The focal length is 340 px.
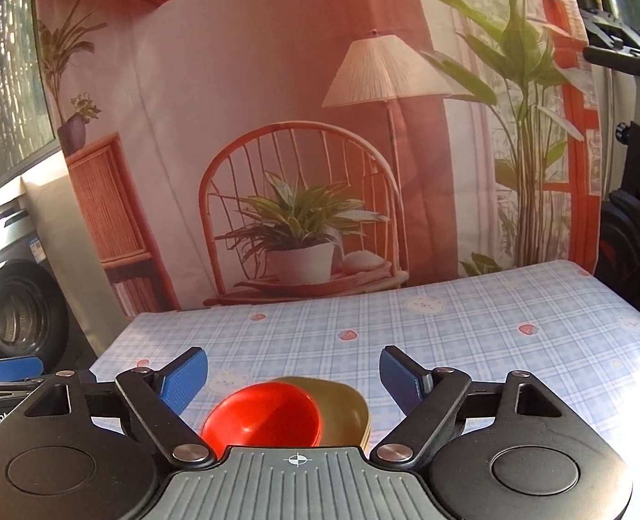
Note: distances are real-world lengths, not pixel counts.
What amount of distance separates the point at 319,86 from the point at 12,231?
1.360m

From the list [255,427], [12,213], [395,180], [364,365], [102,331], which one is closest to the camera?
[255,427]

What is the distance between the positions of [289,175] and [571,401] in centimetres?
59.0

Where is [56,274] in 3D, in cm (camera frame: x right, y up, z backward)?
(-120.8, -6.0, -125.7)

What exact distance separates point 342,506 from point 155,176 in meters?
0.745

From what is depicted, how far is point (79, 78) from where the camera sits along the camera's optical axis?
57.2cm

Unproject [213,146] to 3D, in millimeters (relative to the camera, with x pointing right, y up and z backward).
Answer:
(-206, 225, -632)

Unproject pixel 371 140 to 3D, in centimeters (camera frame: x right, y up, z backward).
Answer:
(9.7, 22.0, -61.2)

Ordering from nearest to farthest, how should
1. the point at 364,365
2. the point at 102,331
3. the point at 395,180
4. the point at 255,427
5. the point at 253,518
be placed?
the point at 253,518, the point at 255,427, the point at 364,365, the point at 395,180, the point at 102,331

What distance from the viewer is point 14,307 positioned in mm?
1008

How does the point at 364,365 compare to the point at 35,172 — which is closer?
the point at 364,365

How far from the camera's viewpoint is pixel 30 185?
1.099 m

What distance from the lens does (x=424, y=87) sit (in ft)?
1.833

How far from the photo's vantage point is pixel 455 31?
50.5cm

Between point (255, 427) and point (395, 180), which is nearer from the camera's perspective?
point (255, 427)

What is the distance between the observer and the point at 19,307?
41.51 inches

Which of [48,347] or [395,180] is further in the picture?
[48,347]

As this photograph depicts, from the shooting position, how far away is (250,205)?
68.0 cm

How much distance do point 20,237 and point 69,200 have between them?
0.290 m

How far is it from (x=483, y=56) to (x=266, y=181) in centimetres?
49.7

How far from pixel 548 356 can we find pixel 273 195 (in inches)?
21.68

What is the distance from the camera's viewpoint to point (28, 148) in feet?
4.199

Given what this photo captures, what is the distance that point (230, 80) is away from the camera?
574 millimetres
